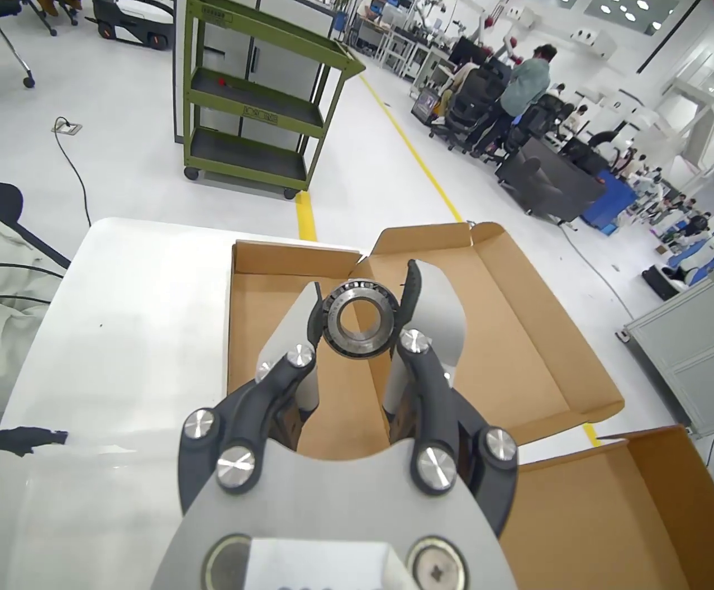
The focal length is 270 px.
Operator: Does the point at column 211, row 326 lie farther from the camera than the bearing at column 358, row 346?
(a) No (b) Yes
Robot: b
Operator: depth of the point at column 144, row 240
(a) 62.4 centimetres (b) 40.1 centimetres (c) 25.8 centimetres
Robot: b
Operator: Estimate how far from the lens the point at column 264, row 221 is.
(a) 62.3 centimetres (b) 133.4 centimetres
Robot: b
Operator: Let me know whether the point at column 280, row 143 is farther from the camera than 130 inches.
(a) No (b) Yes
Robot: a
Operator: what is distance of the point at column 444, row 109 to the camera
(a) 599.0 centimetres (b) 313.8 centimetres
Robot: b
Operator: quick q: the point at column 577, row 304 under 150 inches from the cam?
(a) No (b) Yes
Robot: b
